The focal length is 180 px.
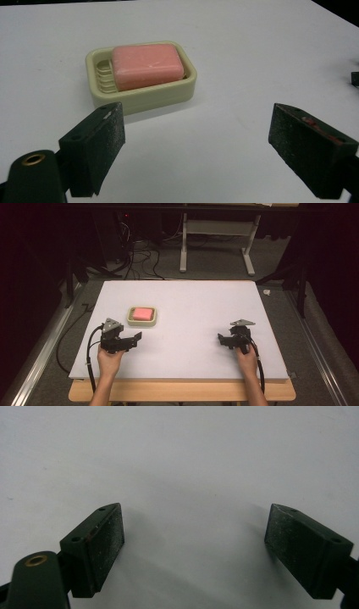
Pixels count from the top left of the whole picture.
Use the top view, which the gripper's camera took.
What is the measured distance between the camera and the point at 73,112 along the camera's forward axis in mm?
202

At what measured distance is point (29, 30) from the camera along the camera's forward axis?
278mm

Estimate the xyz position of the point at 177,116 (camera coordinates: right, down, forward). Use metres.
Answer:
(-0.003, 0.017, 0.218)

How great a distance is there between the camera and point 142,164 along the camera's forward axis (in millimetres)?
178

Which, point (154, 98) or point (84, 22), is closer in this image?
point (154, 98)

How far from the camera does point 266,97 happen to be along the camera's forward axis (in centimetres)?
25.9

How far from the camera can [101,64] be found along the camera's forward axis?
23.1cm

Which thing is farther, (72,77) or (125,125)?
(72,77)

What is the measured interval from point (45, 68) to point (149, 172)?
19.1cm

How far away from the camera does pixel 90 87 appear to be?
188 mm

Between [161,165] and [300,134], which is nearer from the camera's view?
[300,134]

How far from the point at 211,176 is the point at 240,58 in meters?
0.20

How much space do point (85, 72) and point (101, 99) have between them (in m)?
0.08

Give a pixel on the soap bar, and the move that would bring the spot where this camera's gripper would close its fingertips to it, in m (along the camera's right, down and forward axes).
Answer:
(146,65), offset (-0.045, -0.047, 0.086)

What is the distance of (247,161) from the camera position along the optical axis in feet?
0.64

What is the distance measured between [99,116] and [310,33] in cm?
48.6

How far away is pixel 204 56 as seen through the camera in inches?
11.66

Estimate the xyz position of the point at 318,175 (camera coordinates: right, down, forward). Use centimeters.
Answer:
(5.2, 2.7, 6.8)
